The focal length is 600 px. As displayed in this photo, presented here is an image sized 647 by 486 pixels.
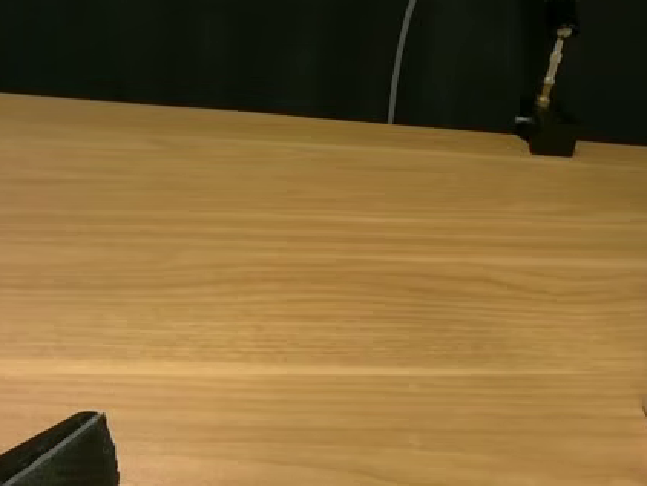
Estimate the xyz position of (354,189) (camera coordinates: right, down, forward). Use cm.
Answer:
(2.7, -4.4, 49.1)

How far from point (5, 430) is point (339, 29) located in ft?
1.617

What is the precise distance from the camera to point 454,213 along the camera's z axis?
46.9 cm

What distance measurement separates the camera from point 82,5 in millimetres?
619

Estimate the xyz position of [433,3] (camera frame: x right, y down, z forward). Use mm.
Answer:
(114, -249, 615)

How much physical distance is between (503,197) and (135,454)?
1.172 feet

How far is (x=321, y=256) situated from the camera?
405 millimetres

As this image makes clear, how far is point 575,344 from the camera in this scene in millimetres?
346

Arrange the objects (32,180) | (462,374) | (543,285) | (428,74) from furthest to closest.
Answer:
(428,74) > (32,180) > (543,285) > (462,374)

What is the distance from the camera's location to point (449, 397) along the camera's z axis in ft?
1.000

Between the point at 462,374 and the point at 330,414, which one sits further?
the point at 462,374

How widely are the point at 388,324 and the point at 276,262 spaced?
0.088 metres

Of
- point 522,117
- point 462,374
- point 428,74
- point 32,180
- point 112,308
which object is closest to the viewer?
point 462,374

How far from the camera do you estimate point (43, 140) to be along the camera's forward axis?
1.694 ft

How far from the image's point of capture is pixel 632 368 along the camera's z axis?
33.1 centimetres

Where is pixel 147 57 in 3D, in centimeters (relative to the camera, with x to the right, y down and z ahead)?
(-18.1, -19.3, 64.5)

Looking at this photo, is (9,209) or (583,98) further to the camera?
(583,98)

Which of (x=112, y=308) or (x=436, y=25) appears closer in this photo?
(x=112, y=308)

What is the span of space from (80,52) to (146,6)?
8.7cm

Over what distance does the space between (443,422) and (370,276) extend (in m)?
0.122

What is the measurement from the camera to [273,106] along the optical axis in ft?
2.208

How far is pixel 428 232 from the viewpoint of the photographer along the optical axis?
44.3cm

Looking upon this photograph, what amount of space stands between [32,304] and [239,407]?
13.7 cm
